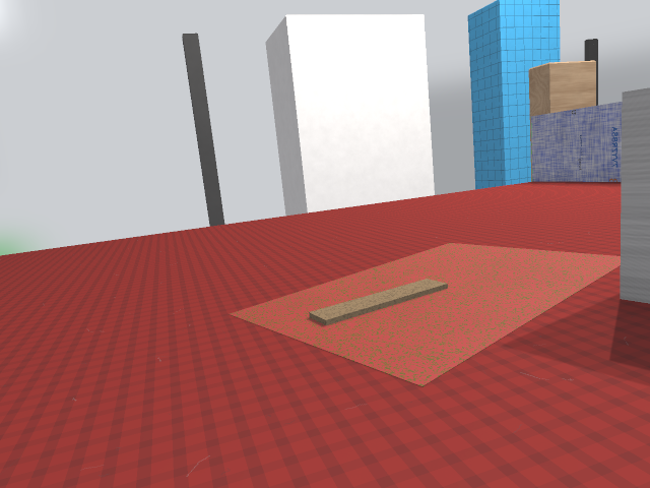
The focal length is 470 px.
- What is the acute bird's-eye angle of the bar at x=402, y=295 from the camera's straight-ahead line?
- Roughly 60°.
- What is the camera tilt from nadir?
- Roughly 80°.
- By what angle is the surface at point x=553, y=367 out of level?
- Roughly 0°.
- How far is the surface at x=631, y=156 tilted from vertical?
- Roughly 0°.
